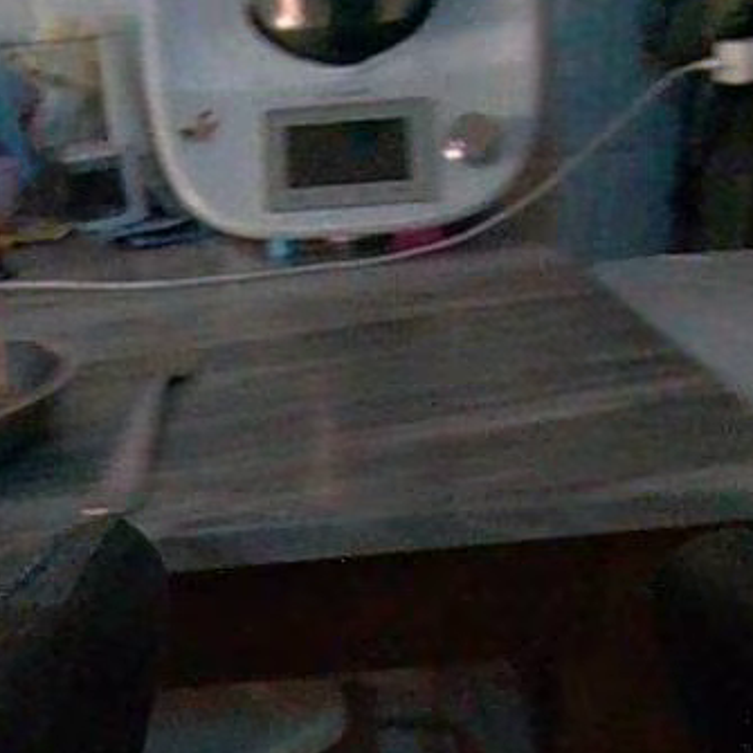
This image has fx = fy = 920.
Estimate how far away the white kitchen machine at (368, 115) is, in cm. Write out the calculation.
True size ≈ 28.3 cm
Edge pixels: (149, 115), (540, 115)
Apparent size = 540 - 149 = 391 px
Distance from the camera = focal length × true size / apparent size = 920 × 28.3 / 391 = 66.6 cm
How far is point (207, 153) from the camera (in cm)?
66.1
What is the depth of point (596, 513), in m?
0.321
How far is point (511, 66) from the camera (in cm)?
65.1
